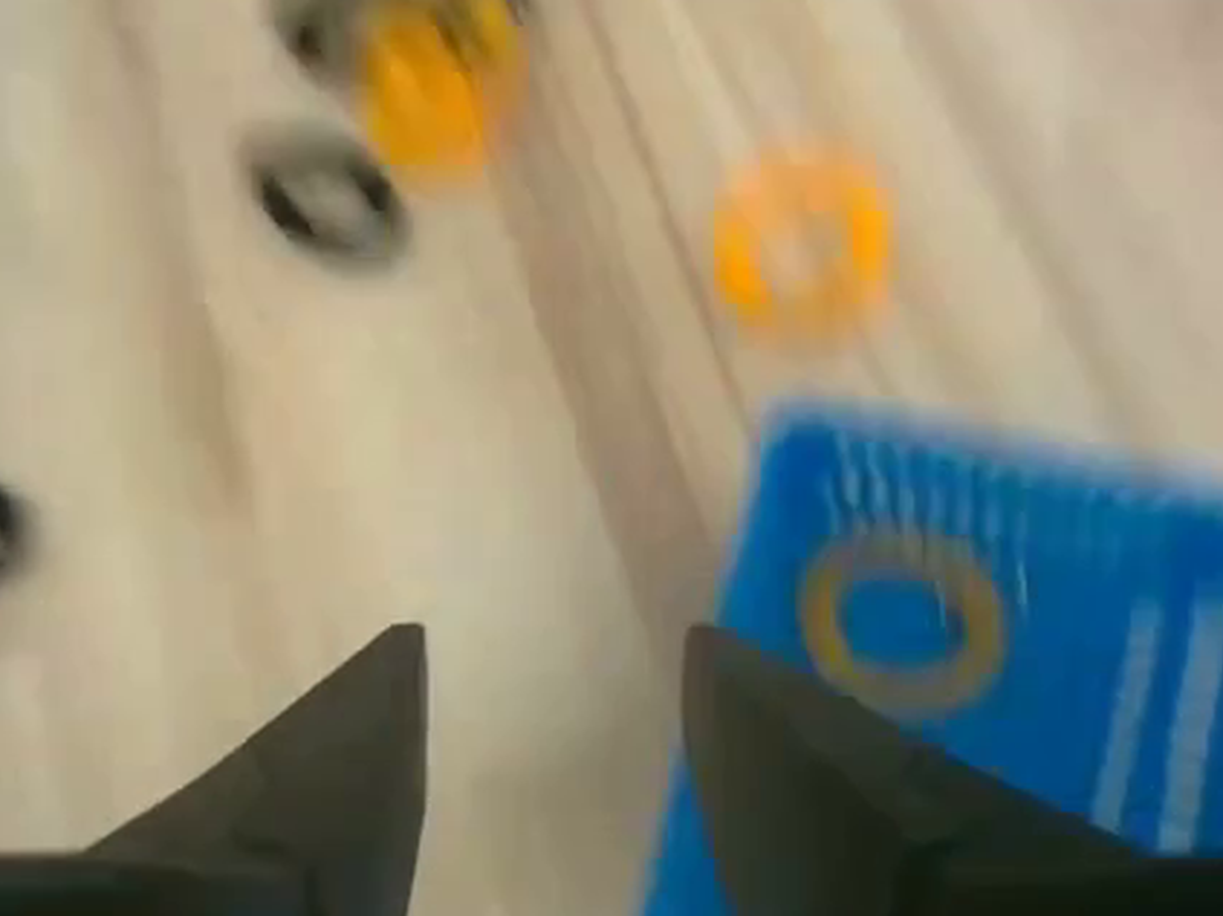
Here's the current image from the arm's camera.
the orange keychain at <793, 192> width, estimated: 2.1 inches
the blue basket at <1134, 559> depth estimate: 8.7 inches
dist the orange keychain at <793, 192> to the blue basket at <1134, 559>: 5.8 inches
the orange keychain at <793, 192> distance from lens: 11.7 inches
